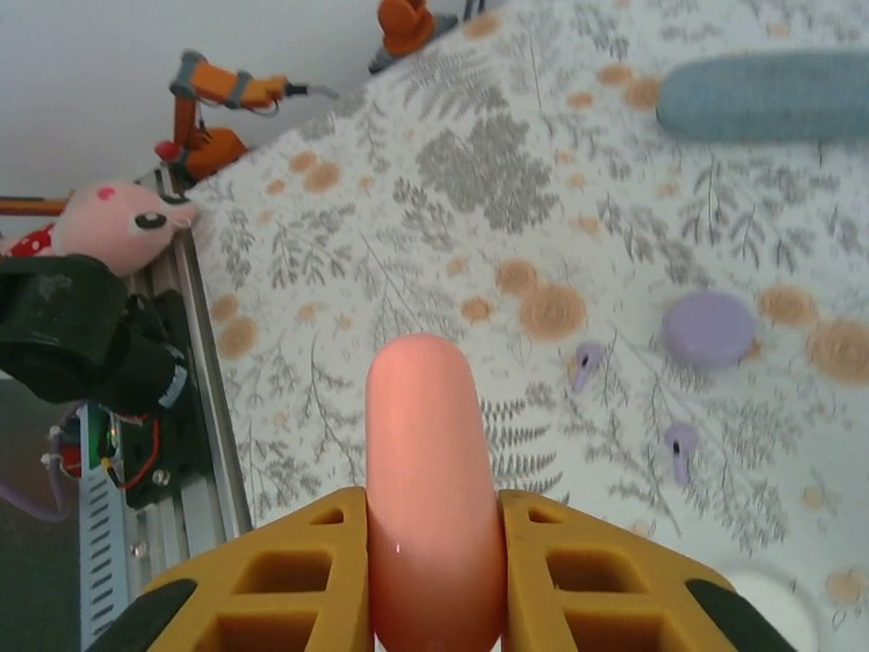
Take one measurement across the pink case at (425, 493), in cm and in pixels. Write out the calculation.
True span ≈ 2.0 cm
Endpoints: (367, 496), (494, 491)
Apparent span = √((494 − 367)² + (496 − 491)²) = 127 px
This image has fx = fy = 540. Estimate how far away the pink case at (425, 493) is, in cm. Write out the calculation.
Distance from the camera = focal length × true span ÷ apparent span = 540 × 2.0 ÷ 127 = 8.5 cm
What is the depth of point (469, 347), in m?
0.383
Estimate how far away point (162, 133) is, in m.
0.614
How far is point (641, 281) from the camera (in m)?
0.366
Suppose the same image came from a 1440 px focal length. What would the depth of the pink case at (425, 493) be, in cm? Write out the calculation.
Distance from the camera = focal length × true span ÷ apparent span = 1440 × 2.0 ÷ 127 = 22.7 cm
